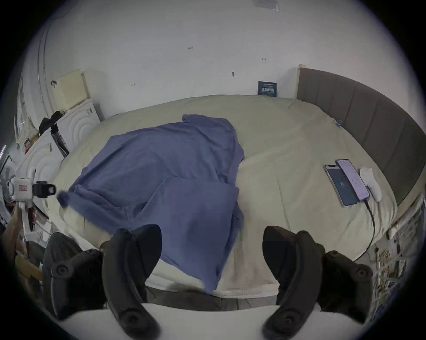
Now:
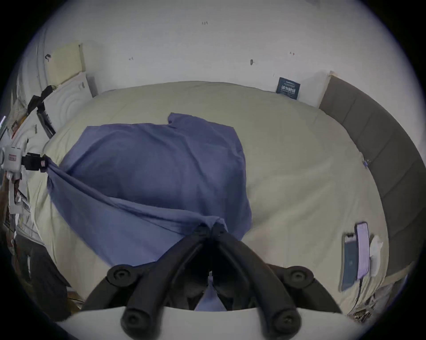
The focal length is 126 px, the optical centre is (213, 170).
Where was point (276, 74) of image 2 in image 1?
[254, 79]
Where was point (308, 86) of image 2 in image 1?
[284, 84]
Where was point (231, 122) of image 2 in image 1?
[224, 116]
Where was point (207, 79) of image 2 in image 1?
[200, 94]
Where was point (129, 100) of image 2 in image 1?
[141, 116]
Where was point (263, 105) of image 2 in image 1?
[246, 104]
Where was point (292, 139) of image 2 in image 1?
[268, 118]
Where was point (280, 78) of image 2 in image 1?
[259, 82]
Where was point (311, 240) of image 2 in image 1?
[293, 165]
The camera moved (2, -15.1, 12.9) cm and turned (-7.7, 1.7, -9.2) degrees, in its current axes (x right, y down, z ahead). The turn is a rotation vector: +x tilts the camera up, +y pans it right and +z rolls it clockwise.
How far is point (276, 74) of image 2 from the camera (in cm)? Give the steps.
Same point in image 1: (254, 79)
Lens distortion: too large to triangulate
Depth by eye ~ 64.3 cm
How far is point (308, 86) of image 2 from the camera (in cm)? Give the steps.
Same point in image 1: (284, 84)
Lens distortion: too large to triangulate
Depth by eye ~ 62.5 cm
